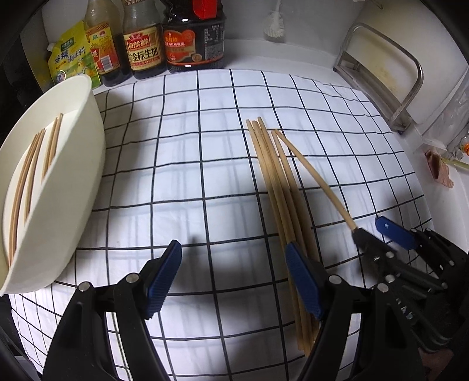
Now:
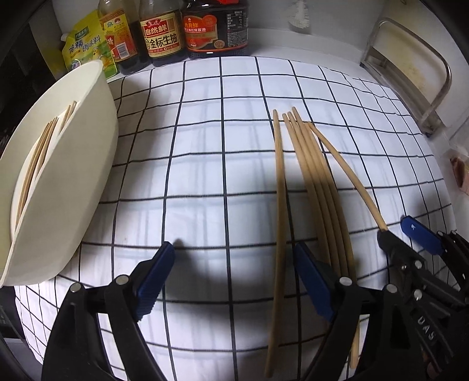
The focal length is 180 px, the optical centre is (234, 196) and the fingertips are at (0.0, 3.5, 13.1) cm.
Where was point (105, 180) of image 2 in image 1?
[96, 189]
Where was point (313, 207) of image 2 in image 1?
[281, 206]
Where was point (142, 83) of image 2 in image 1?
[125, 96]
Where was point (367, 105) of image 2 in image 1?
[336, 109]
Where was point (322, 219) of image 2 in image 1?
[290, 216]
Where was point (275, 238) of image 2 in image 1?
[249, 234]
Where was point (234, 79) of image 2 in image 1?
[210, 92]
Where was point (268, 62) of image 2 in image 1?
[242, 74]
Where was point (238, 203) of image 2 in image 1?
[216, 205]
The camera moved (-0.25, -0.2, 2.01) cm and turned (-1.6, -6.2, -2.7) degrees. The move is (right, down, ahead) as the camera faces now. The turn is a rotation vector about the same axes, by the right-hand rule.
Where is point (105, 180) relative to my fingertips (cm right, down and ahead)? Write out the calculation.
Same point in image 1: (96, 189)
Lens distortion: too large to triangulate
Depth by eye: about 12.7 cm
Right of the camera: about -11.2 cm
Down from the camera: about -1.5 cm
From the fingertips = (right, down, depth) - fingertips = (-11.2, -1.5, 12.7) - (0.0, 3.5, 13.1) = (-11.2, -5.0, -0.4) cm
Would the fingertips close on that exact spot? no
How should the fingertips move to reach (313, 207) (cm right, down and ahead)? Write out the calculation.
Same point in image 1: (281, 206)
Lens distortion: too large to triangulate
Depth by eye: about 12.8 cm
Right of the camera: about 6.0 cm
Down from the camera: about 0.8 cm
From the fingertips = (right, down, depth) - fingertips = (6.0, 0.8, 12.8) - (0.0, 3.5, 13.1) = (6.0, -2.7, -0.3) cm
Would the fingertips close on that exact spot? no
